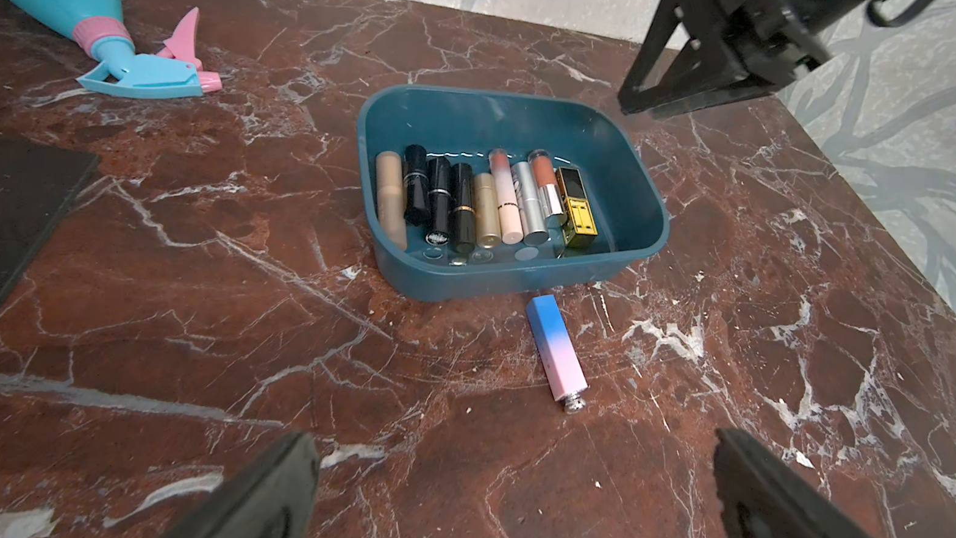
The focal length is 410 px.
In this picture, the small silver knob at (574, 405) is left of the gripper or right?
Right.

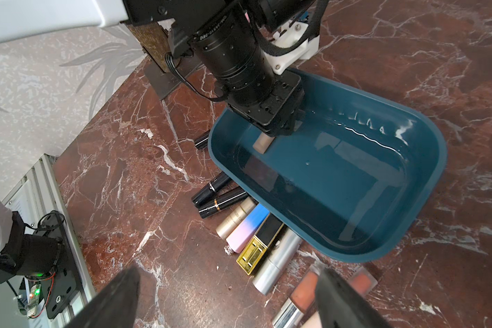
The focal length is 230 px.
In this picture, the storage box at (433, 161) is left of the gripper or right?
Right.

